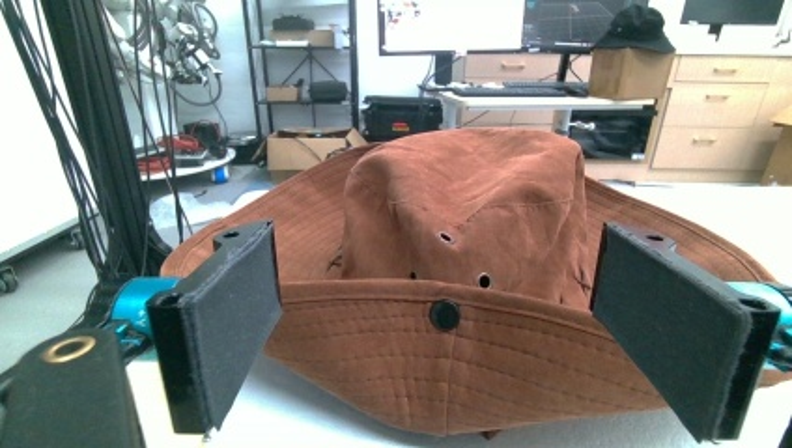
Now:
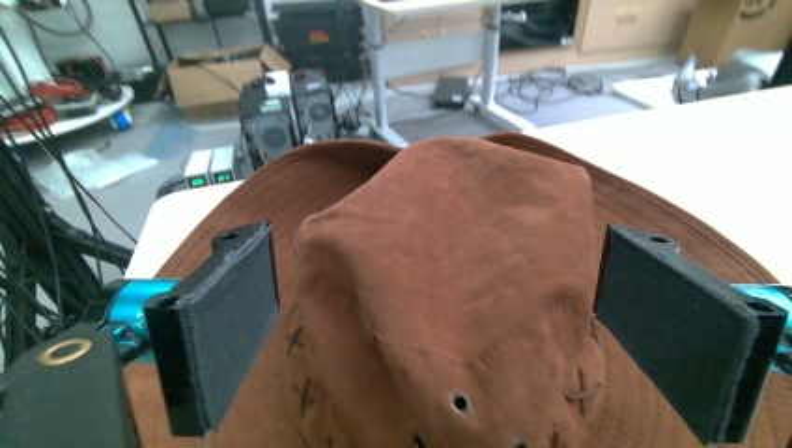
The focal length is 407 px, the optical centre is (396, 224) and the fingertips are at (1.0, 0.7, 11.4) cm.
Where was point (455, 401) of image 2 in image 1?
[442, 236]
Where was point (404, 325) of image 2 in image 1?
[416, 195]
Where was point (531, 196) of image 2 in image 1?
[529, 150]
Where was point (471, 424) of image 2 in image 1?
[451, 248]
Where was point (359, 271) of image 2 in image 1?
[392, 169]
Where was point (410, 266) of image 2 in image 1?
[429, 173]
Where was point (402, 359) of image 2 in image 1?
[410, 210]
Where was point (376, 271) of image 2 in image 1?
[404, 169]
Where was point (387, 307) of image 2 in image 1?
[407, 185]
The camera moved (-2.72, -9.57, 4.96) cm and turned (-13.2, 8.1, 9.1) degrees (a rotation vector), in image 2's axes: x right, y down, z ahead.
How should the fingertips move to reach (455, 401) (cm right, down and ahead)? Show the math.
Match in image 1: (442, 236)
Lens distortion: small
Corrected for the turn = (442, 236) rotated by (13.2, -8.1, -9.1) degrees = (378, 139)
Parallax in y = 139 − 401 = -262 px
Pixels from centre = 139 − 224 = -85 px
Depth = (focal length × move down − pixels from centre × move ahead) / parallax = (407 × (-9.57) − (-85) × 4.96) / (-262) = (-3894.99 − (-421.6)) / (-262) = -3473.39 / (-262) = 13.3 cm
Right of the camera = (x − centre x) × depth / focal length = (455 − 396) × 13.3 / 407 = 1.9 cm
Down from the camera = (y − centre y) × depth / focal length = (401 − 224) × 13.3 / 407 = 5.8 cm
Offset = (right, down, depth) − fingertips = (1.9, 5.8, 13.3) − (1.0, 0.7, 11.4) = (0.9, 5.1, 1.9) cm
Is that point where the fingertips would close? no
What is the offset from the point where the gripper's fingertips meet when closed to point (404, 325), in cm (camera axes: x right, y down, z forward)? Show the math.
Match in image 1: (416, 195)
Lens distortion: small
Corrected for the turn = (416, 195) rotated by (13.2, -8.1, -9.1) degrees = (345, 99)
Parallax in y = 99 − 325 = -226 px
Pixels from centre = 99 − 224 = -125 px
Depth = (focal length × move down − pixels from centre × move ahead) / parallax = (407 × (-9.57) − (-125) × 4.96) / (-226) = (-3894.99 − (-620)) / (-226) = -3274.99 / (-226) = 14.5 cm
Right of the camera = (x − centre x) × depth / focal length = (404 − 396) × 14.5 / 407 = 0.3 cm
Down from the camera = (y − centre y) × depth / focal length = (325 − 224) × 14.5 / 407 = 3.6 cm
Offset = (right, down, depth) − fingertips = (0.3, 3.6, 14.5) − (1.0, 0.7, 11.4) = (-0.7, 2.9, 3.1) cm
Is that point where the fingertips would close? no
